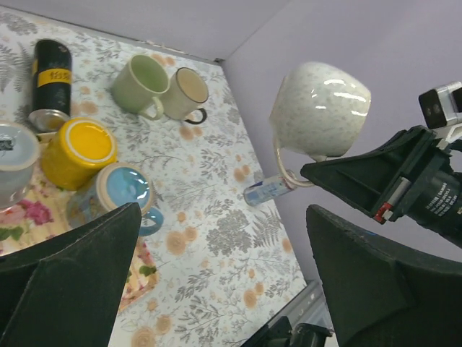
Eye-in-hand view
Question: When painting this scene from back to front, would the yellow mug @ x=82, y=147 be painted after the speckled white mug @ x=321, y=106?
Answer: No.

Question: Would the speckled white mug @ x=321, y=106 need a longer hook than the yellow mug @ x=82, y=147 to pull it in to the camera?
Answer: No.

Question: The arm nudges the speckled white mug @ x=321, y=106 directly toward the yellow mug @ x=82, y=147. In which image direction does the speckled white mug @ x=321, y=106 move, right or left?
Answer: Left.

